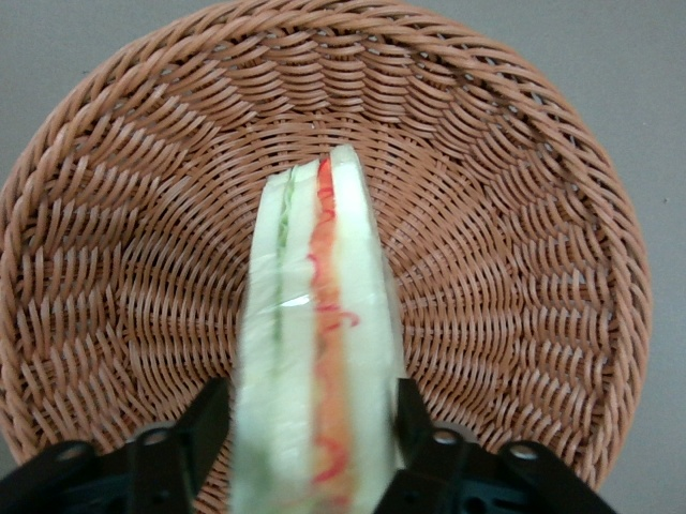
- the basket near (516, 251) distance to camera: 220mm.
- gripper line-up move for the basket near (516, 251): Right 103mm and up 48mm.
